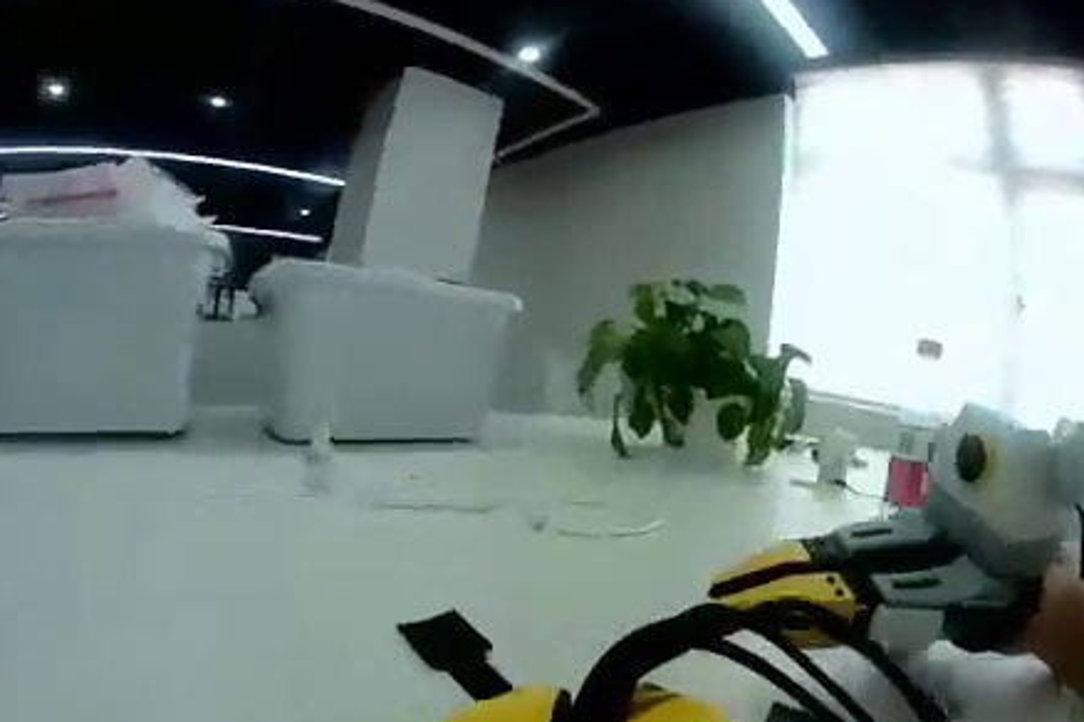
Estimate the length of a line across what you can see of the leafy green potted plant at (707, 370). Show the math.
True span ~ 35.5 cm
Edge pixels: (583, 363), (785, 375)
Apparent span = sqrt((785 - 583)**2 + (375 - 363)**2) = 202 px
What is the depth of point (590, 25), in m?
2.267
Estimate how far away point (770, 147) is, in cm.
239.1
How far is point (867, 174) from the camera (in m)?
2.040
